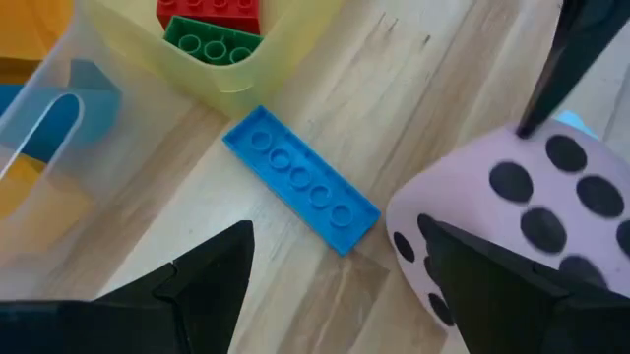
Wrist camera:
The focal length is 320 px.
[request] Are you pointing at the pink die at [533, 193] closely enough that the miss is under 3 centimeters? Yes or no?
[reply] no
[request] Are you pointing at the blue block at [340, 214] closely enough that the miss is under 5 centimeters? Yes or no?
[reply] yes
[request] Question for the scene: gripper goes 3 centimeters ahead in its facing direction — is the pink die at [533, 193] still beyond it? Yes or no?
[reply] no
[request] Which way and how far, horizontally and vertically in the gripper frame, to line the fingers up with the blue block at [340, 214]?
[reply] right by 0.3 centimeters; down by 2.6 centimeters
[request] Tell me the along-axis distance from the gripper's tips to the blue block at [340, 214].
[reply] 6.9 centimeters
